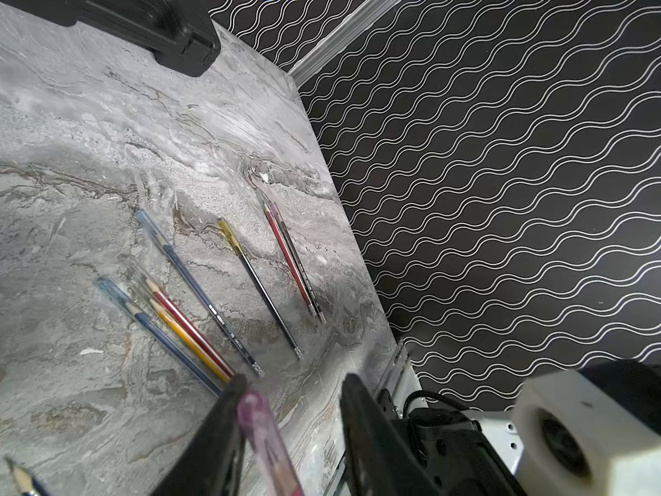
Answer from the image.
In the depth comparison of the surface at (35, 454) and the surface at (160, 205), the closer one is the surface at (35, 454).
The real-world distance between the surface at (35, 454) and the surface at (82, 166) is approximately 196 mm.
In terms of distance to the camera, between the surface at (82, 166) and the surface at (404, 302) the larger belongs to the surface at (404, 302).
The camera is separated from the surface at (277, 302) by 376 mm.
The surface at (46, 411) lies at roughly 156 mm from the camera.
The surface at (326, 442) lies at roughly 373 mm from the camera.
Measured in 3D, the distance from the surface at (160, 205) to the surface at (326, 442) is 342 mm.
